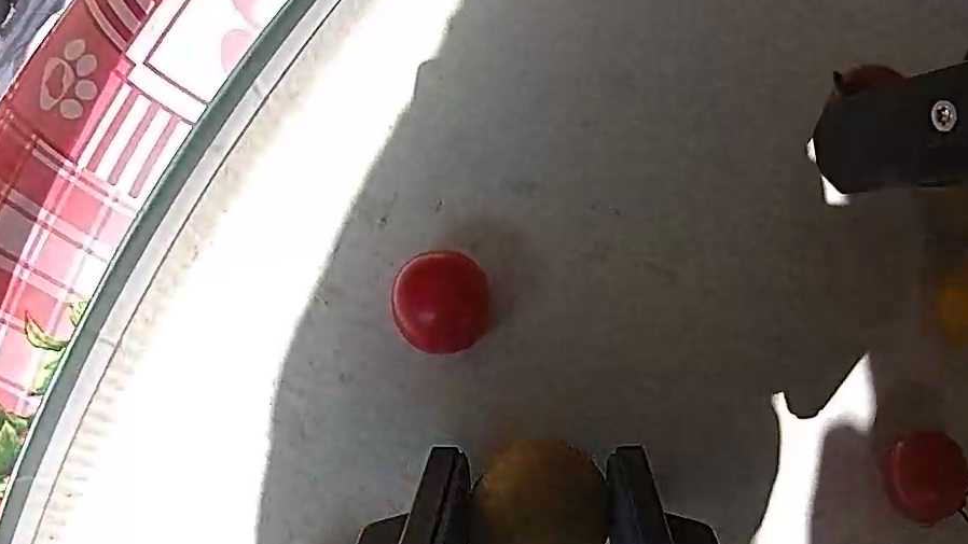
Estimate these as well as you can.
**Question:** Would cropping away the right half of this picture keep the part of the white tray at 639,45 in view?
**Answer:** No.

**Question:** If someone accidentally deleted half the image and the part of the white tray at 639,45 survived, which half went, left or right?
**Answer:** Left.

